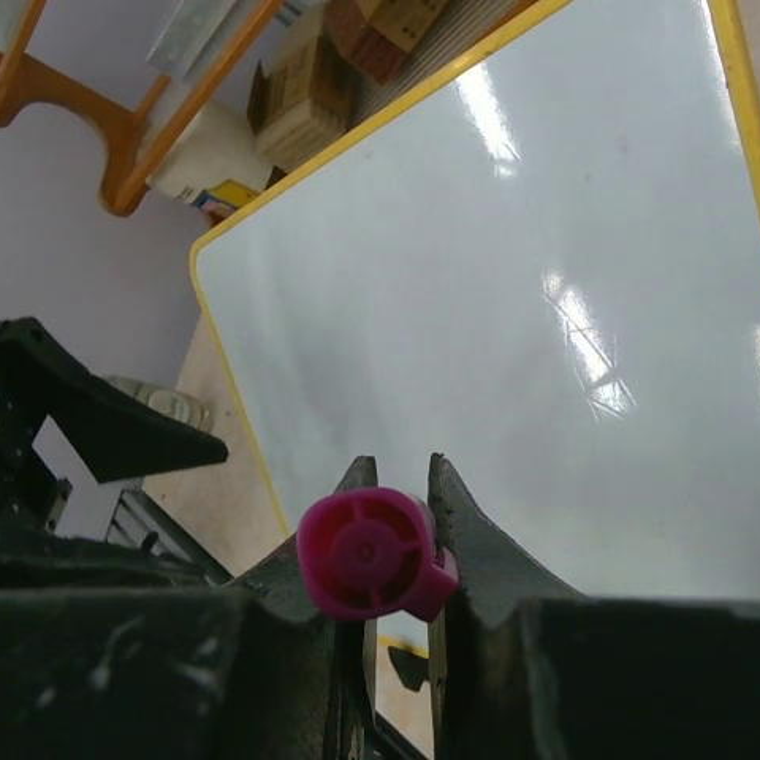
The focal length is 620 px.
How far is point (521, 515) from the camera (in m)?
0.277
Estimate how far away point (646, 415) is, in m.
0.219
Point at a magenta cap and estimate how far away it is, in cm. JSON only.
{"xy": [369, 562], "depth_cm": 7.0}
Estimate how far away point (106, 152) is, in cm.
70.4
